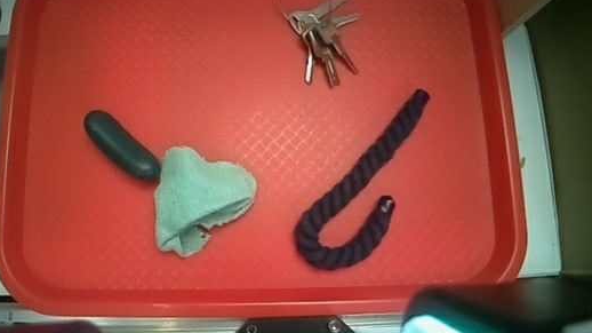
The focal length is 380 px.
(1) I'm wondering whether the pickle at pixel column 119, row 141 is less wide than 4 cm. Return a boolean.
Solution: true
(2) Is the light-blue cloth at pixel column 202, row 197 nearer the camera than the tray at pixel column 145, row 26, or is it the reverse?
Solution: light-blue cloth
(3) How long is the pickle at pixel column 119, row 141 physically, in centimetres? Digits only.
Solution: 7.1
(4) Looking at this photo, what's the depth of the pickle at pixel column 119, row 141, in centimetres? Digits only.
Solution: 27.5
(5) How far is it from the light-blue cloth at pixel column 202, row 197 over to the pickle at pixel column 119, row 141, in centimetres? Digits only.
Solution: 7.8
